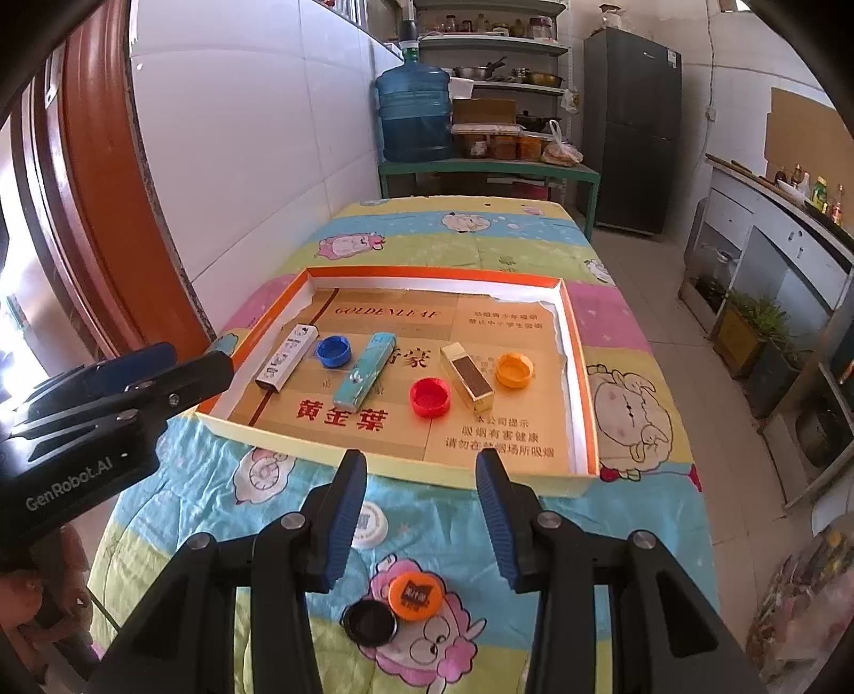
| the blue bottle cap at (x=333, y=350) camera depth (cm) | 29.6 |
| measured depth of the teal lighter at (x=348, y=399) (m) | 0.247 |
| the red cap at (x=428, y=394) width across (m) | 0.031 |
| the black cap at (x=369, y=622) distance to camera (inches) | 5.5 |
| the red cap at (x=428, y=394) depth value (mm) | 255 |
